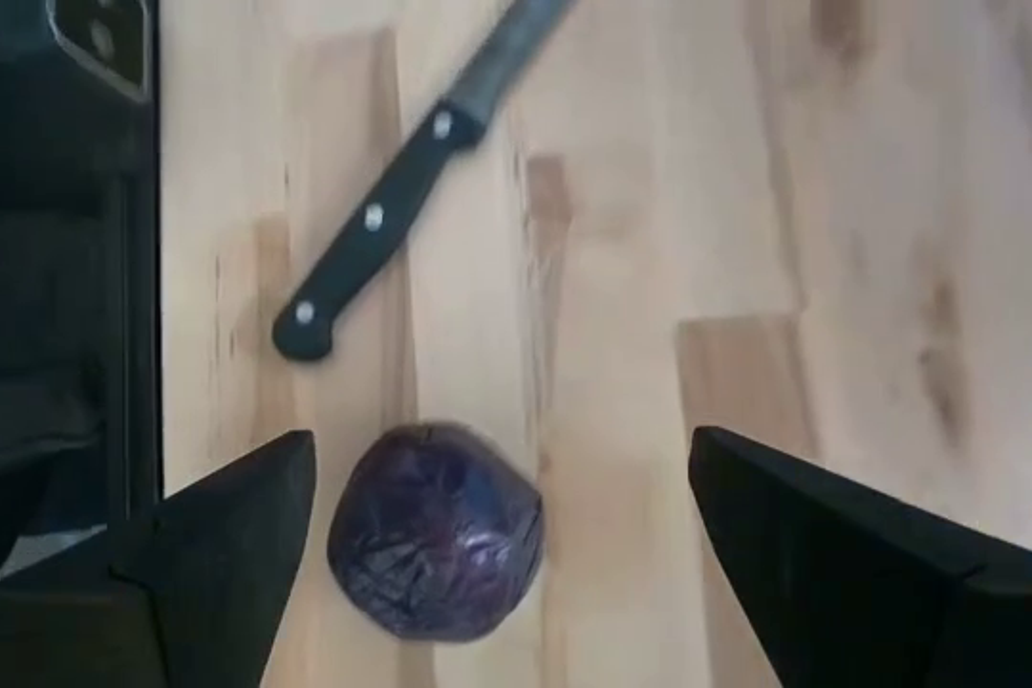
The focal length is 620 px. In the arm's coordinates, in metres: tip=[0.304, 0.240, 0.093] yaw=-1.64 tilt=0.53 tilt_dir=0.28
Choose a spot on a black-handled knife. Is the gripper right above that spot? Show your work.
Black-handled knife: pixel (450, 132)
Where the gripper would land: (547, 440)
Error right in the picture ≈ -0.030 m
Error up in the picture ≈ 0.105 m
Picture right, in the arm's axes = (cos(yaw), sin(yaw)) = (cos(-1.64), sin(-1.64)) = (-0.069, -0.998)
Picture up, in the arm's axes = (-sin(yaw), cos(yaw)) = (0.998, -0.069)
Move = error right × picture right + error up × picture up = -0.030 × (-0.069, -0.998) + 0.105 × (0.998, -0.069) = (0.107, 0.023) m
Goal = tip + move = (0.304, 0.240) + (0.107, 0.023) = (0.411, 0.263) m
Distance to move = √(0.107² + 0.023²) = 0.109 m
Lined up (within 0.02 m)? 0.109 ≥ 0.02, so no
